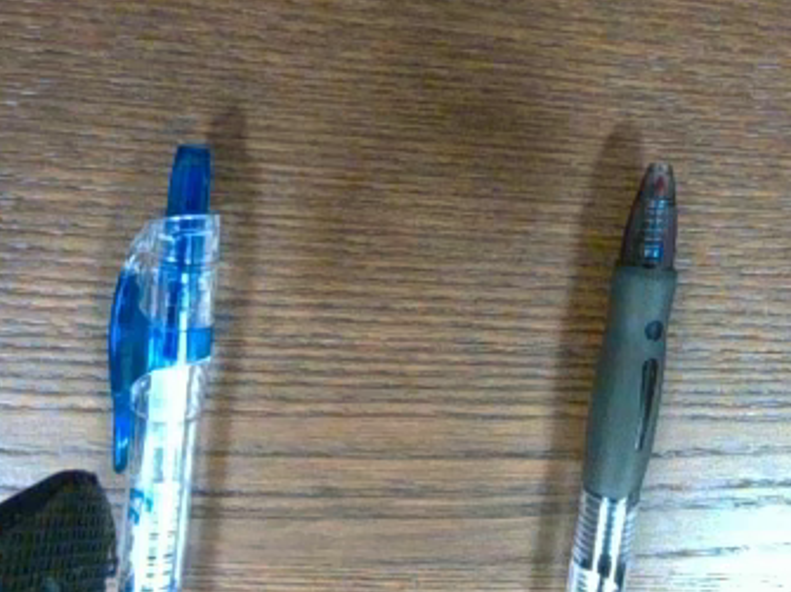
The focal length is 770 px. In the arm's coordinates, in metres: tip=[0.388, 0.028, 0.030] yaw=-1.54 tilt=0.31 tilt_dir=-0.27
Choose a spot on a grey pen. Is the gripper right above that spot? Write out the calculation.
Grey pen: pixel (631, 359)
Spot straight below the gripper: (468, 395)
Error right in the image ≈ 0.026 m
Error up in the image ≈ 0.009 m
Image right, in the arm's axes = (cos(yaw), sin(yaw)) = (cos(-1.54), sin(-1.54)) = (0.031, -1.000)
Image up, in the arm's axes = (-sin(yaw), cos(yaw)) = (1.000, 0.031)
Move = error right × image right + error up × image up = 0.026 × (0.031, -1.000) + 0.009 × (1.000, 0.031) = (0.010, -0.026) m
Goal = tip + move = (0.388, 0.028) + (0.010, -0.026) = (0.398, 0.002) m
Length of the move = √(0.010² + (-0.026)²) = 0.028 m
Lined up (within 0.02 m)? 0.028 ≥ 0.02, so no
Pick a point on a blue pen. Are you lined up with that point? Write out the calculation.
Blue pen: pixel (166, 288)
Spot straight below the gripper: (468, 395)
Error right in the image ≈ -0.046 m
Error up in the image ≈ 0.021 m
Image right, in the arm's axes = (cos(yaw), sin(yaw)) = (cos(-1.54), sin(-1.54)) = (0.031, -1.000)
Image up, in the arm's axes = (-sin(yaw), cos(yaw)) = (1.000, 0.031)
Move = error right × image right + error up × image up = -0.046 × (0.031, -1.000) + 0.021 × (1.000, 0.031) = (0.020, 0.047) m
Goal = tip + move = (0.388, 0.028) + (0.020, 0.047) = (0.408, 0.075) m
Length of the move = √(0.020² + 0.047²) = 0.051 m
Lined up (within 0.02 m)? 0.051 ≥ 0.02, so no
